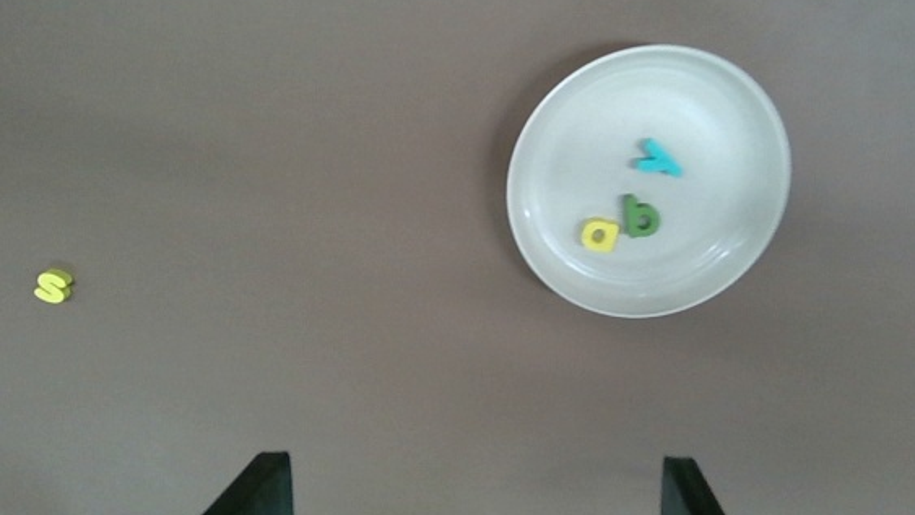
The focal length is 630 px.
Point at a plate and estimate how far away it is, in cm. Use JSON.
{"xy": [647, 186], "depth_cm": 45.9}
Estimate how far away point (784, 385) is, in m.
0.535
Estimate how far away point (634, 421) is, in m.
0.542
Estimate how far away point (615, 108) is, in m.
0.436
